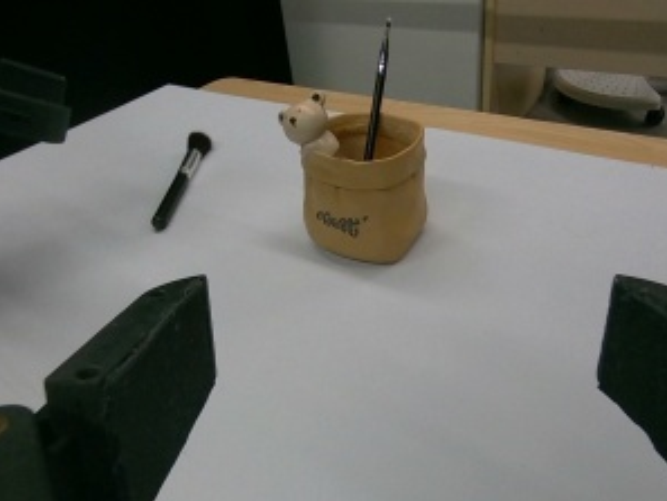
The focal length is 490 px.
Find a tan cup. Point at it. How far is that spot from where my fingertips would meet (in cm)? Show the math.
Where the fingertips would meet: pixel (401, 297), depth ≈ 11.2 cm
Tan cup: pixel (364, 196), depth ≈ 28.9 cm
Ahead = object depth - fingertip depth = 28.9 - 11.2 = 17.7 cm
Right of the fingertips ≈ -0.7 cm
Down from the fingertips ≈ -5.0 cm
Distance = sqrt(ahead^2 + right^2 + down^2) = sqrt(17.7^2 + (-0.7)^2 + (-5.0)^2) = 18.4 cm
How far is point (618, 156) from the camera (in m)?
0.435
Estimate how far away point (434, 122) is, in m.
0.526
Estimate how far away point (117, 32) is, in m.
1.309
